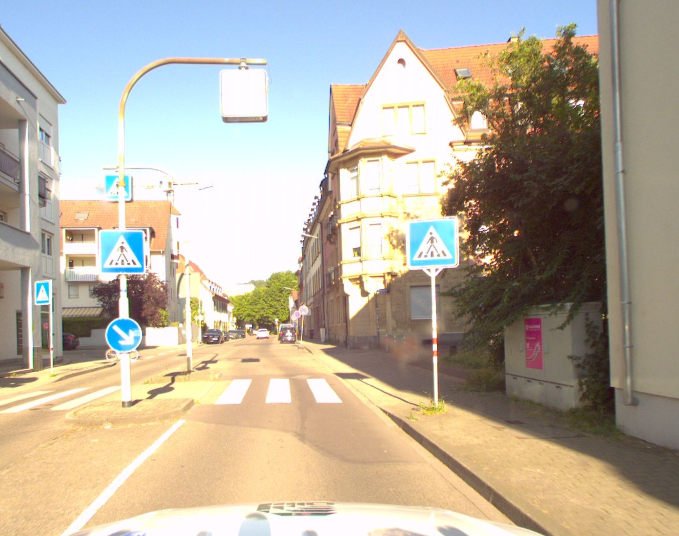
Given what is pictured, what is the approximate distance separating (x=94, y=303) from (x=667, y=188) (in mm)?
48612

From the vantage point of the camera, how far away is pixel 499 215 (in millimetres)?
8731

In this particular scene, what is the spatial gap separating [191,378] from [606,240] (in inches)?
408

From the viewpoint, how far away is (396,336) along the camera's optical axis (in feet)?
85.1

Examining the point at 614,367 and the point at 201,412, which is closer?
the point at 614,367

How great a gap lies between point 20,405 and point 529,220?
1110 cm

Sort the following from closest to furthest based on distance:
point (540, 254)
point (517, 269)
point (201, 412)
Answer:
1. point (201, 412)
2. point (540, 254)
3. point (517, 269)

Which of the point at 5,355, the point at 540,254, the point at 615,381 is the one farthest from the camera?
the point at 5,355

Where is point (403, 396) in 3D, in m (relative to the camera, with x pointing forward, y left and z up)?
(9.69, -1.27, -2.62)

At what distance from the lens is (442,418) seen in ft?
23.1

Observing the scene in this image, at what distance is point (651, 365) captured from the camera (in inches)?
221

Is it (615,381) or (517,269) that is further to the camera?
(517,269)

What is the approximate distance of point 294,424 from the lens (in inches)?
280

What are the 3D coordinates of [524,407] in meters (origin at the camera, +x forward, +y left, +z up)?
(7.70, -2.89, -2.23)

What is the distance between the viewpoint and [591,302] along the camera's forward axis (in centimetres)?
737

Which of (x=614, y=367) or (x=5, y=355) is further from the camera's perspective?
(x=5, y=355)

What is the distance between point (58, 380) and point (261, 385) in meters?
7.84

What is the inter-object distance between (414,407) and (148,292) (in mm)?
38754

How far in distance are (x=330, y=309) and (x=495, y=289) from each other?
2873 centimetres

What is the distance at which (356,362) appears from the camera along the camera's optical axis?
18.6m

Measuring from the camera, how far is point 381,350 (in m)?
23.4

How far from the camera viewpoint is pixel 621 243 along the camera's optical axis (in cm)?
596

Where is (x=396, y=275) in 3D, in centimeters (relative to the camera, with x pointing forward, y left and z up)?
(2637, -294, -50)
